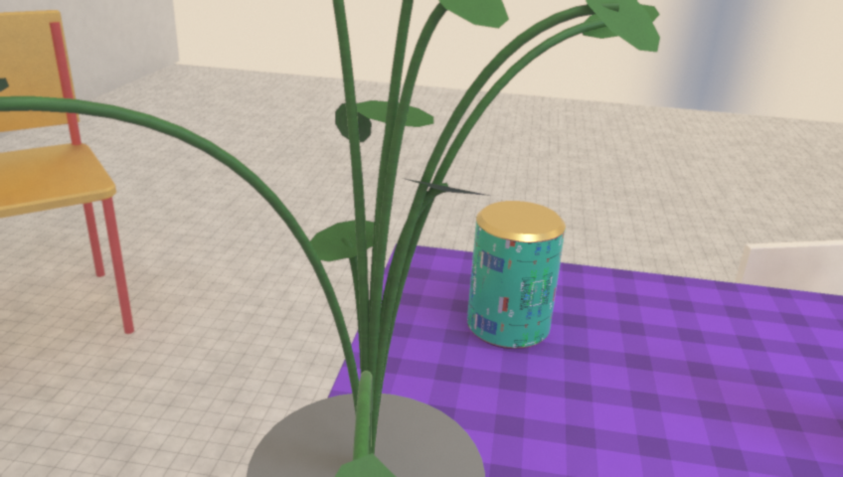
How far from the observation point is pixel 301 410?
1.224 ft

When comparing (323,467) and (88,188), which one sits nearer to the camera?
(323,467)

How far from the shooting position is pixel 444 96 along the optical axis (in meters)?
4.50

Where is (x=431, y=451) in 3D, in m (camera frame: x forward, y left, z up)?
(0.351, -0.005, -0.106)

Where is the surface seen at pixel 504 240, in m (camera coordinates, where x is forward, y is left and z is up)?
(0.559, -0.066, -0.002)

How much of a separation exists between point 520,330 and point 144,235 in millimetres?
2319

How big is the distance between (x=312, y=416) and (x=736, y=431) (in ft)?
1.10

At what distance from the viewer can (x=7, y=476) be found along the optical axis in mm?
1568

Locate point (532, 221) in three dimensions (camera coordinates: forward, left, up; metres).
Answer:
(0.579, -0.091, 0.014)

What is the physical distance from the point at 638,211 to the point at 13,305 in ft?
7.78

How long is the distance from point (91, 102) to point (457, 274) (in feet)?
1.78

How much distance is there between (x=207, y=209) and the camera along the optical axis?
9.352 feet

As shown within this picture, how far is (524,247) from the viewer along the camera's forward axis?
0.56 m

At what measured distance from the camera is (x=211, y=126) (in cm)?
376.9

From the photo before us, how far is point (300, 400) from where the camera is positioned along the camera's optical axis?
1.84 metres

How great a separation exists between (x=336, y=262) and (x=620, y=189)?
1.46m

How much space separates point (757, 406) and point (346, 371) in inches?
12.76

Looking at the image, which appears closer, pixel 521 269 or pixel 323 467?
pixel 323 467

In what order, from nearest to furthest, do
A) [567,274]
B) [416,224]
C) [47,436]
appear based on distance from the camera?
1. [416,224]
2. [567,274]
3. [47,436]

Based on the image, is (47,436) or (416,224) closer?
(416,224)

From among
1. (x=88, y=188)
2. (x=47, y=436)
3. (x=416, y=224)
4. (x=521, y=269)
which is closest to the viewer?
(x=416, y=224)

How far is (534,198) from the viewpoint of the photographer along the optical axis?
310.4cm

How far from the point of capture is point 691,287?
0.71 metres
